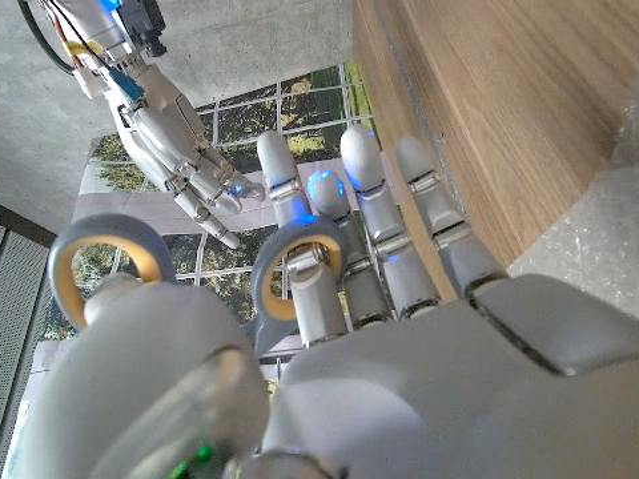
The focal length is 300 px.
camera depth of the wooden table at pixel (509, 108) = 10 inches.
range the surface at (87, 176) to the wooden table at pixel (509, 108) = 40 inches.
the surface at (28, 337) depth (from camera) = 48 inches.
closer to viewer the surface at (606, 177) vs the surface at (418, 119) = The surface at (606, 177).
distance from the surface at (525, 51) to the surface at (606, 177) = 4 inches.
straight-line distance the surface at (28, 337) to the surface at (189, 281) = 45 inches.
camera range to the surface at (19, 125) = 38 inches.
